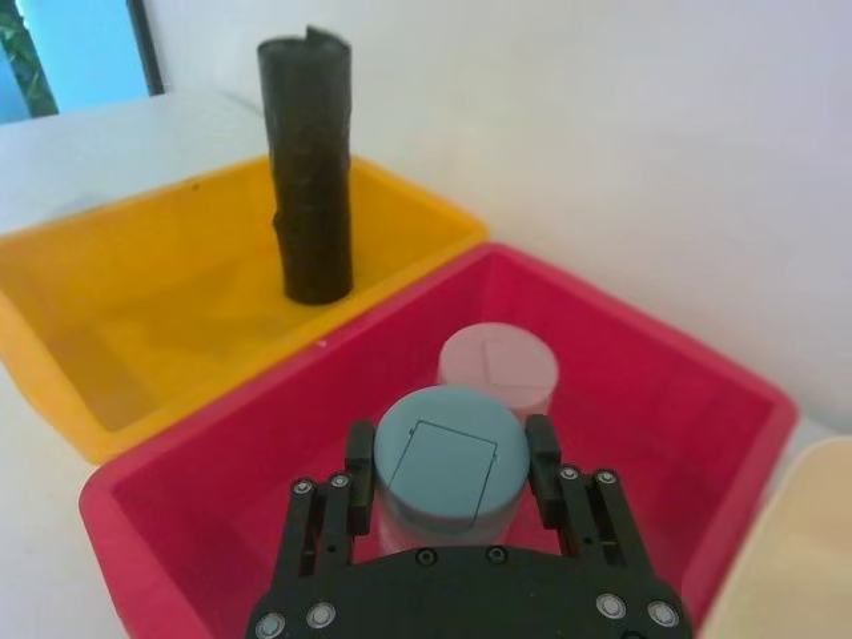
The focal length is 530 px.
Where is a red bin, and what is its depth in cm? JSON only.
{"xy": [639, 358], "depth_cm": 27.1}
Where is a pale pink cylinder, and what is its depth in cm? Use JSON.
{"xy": [495, 373], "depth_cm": 21.5}
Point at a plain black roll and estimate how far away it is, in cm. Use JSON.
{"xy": [313, 167], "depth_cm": 29.1}
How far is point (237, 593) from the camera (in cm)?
21.9
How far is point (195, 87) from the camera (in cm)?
70.1
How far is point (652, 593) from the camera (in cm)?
10.1
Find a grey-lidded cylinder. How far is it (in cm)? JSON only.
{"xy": [445, 459], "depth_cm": 15.6}
